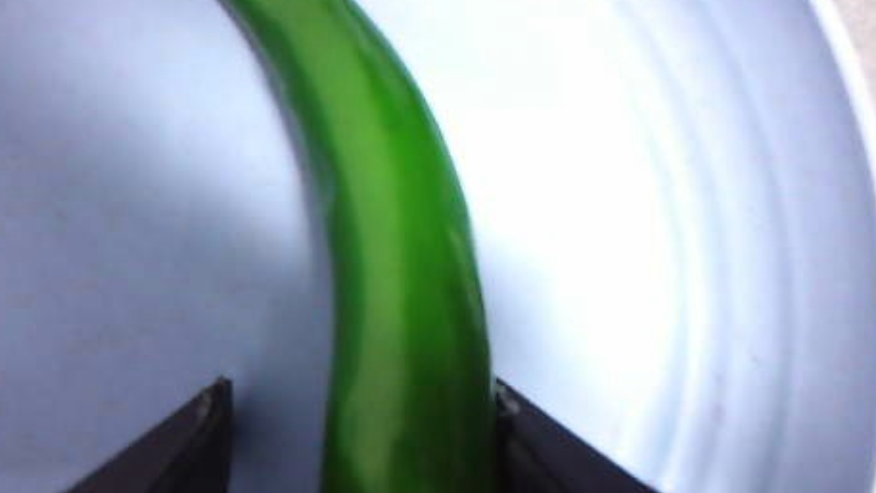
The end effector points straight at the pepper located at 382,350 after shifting 3 mm to the right and 17 mm up.
